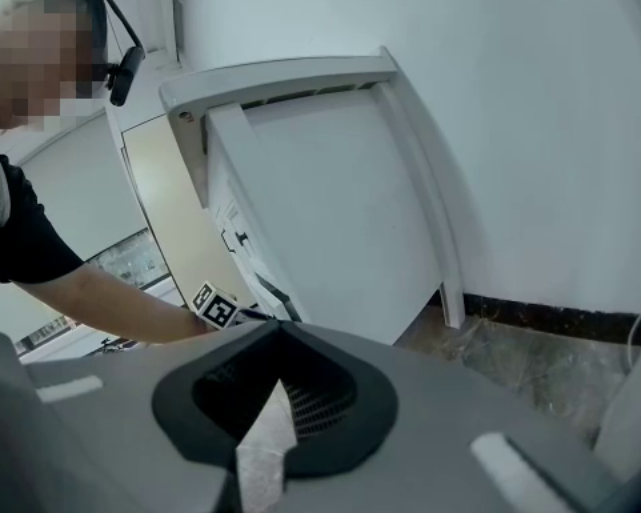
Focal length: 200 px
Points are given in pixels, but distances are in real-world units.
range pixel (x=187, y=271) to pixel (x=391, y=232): 52 in.
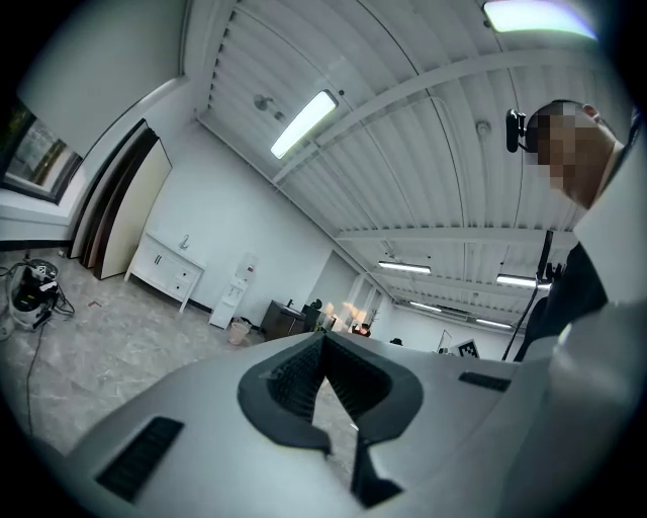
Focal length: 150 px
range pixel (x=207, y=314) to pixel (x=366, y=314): 182 in.
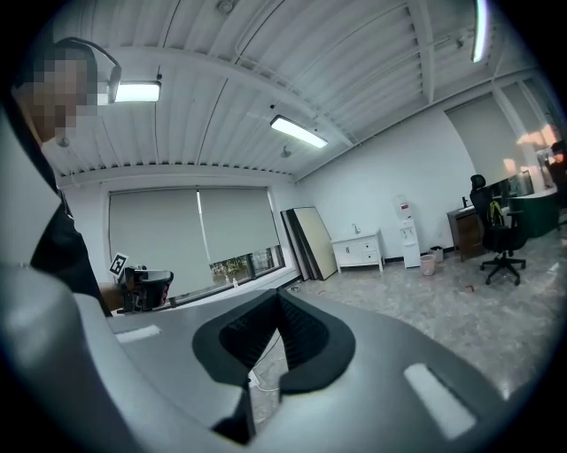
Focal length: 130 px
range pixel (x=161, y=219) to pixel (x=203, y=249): 38 in.
